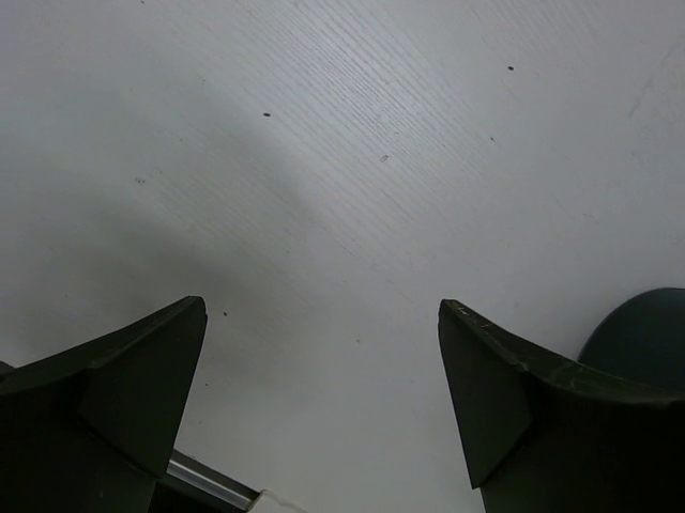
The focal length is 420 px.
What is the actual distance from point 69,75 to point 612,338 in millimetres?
395

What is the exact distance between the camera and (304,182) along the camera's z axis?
251 millimetres

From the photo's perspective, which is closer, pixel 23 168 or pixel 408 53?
pixel 23 168

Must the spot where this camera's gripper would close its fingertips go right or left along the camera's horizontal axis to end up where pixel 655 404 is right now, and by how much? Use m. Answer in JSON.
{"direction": "right", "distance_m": 0.043}

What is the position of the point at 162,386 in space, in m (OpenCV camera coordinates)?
(-0.048, 0.035, 0.115)

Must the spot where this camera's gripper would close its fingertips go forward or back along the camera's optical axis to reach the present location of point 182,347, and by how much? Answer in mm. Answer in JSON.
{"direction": "back", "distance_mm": 20}

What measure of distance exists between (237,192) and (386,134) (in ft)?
0.318

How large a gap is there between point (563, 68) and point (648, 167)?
105 mm

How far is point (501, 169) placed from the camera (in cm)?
27.9

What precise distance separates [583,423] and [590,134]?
288 mm

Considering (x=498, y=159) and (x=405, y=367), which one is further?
(x=405, y=367)

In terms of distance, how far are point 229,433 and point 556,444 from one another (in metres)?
0.254

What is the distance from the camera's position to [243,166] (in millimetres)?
241

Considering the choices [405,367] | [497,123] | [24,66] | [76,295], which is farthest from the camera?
[405,367]

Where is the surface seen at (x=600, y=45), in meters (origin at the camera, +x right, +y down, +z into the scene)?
(0.175, -0.142, 0.273)

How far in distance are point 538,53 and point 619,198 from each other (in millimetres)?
124

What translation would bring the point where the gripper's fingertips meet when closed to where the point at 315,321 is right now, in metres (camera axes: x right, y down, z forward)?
(-0.007, 0.023, 0.126)

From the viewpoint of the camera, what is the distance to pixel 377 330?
0.288 metres

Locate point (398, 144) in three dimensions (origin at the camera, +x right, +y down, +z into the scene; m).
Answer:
(0.040, -0.071, 0.259)

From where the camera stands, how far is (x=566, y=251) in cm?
30.8

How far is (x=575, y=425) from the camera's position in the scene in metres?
0.064

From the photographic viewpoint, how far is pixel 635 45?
0.914ft

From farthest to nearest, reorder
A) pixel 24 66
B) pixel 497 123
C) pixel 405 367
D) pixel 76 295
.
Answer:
pixel 405 367 → pixel 497 123 → pixel 76 295 → pixel 24 66

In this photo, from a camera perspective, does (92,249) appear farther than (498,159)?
No

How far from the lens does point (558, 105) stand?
0.908ft

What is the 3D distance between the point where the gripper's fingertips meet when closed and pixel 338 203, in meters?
0.122

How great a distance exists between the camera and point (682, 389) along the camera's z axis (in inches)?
10.32
